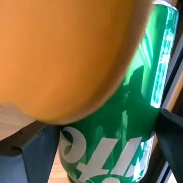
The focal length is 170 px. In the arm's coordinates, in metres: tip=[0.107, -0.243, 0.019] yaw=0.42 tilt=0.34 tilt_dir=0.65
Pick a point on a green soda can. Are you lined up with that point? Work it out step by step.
Green soda can: at (119, 117)
Going straight down, the gripper lands at: (109, 119)
Offset right in the picture ≈ -0.006 m (as if seen from straight overhead; perspective puts the point's pixel right of the landing spot)
Offset up in the picture ≈ 0.014 m
Picture right, in the arm's axes = (cos(yaw), sin(yaw)) = (cos(0.42), sin(0.42)) = (0.913, 0.408)
Picture up, in the arm's axes = (-sin(yaw), cos(yaw)) = (-0.408, 0.913)
Move = offset right · picture right + offset up · picture up = -0.006 · (0.913, 0.408) + 0.014 · (-0.408, 0.913) = (-0.011, 0.010) m
Goal = tip + move = (0.107, -0.243) + (-0.011, 0.010) = (0.096, -0.233) m
Distance to move = √((-0.011)² + 0.010²) = 0.015 m
Lined up (within 0.02 m)? 0.015 < 0.02, so yes
